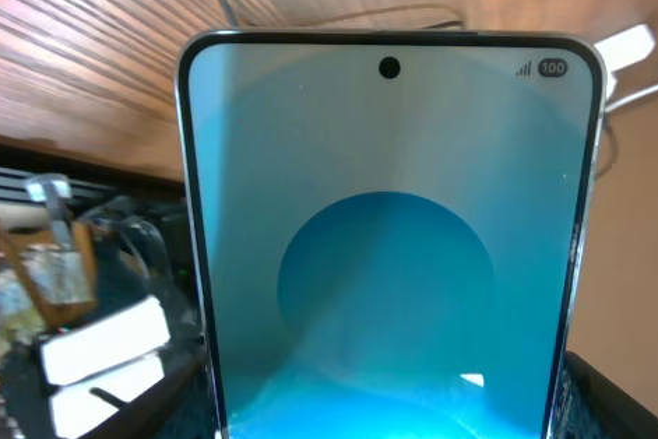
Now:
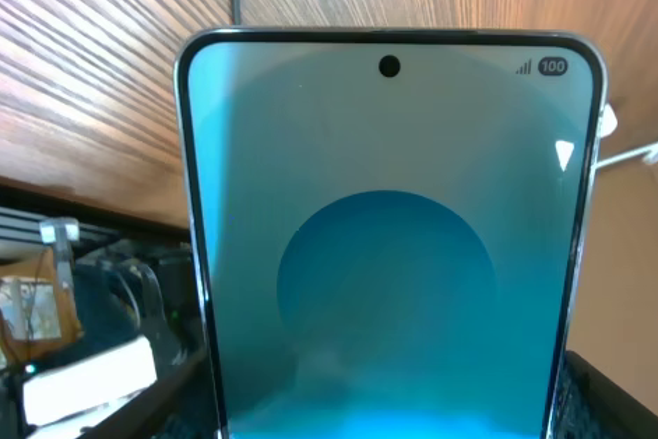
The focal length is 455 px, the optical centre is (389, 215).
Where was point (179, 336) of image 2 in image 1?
[186, 294]
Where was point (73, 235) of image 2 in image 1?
[64, 192]
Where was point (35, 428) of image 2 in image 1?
[58, 387]
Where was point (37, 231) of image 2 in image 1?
[23, 189]
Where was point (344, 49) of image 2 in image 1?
moved
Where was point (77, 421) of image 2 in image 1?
[99, 380]
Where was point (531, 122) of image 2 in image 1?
moved
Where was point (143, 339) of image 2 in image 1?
[152, 298]
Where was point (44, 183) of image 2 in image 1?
[22, 136]
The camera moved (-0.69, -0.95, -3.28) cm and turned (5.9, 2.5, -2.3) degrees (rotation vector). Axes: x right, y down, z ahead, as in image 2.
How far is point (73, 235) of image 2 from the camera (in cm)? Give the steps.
Match in image 1: (64, 192)
Lens distortion: small
With the camera's turn undone = (64, 192) rotated by (-5.9, -2.5, 2.3) degrees = (34, 225)
Parallax in x = 34 - 73 = -39 px
Pixels from centre = 34 - 389 = -355 px
Depth = (focal length * move right - pixels from centre * move ahead) / parallax = (455 * (-0.69) - (-355) * (-3.28)) / (-39) = (-313.95 - 1164.4) / (-39) = -1478.35 / (-39) = 37.9 cm
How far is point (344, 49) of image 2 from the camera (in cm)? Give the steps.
Match in image 1: it moved, so can't triangulate
Depth ~ 7.2 cm
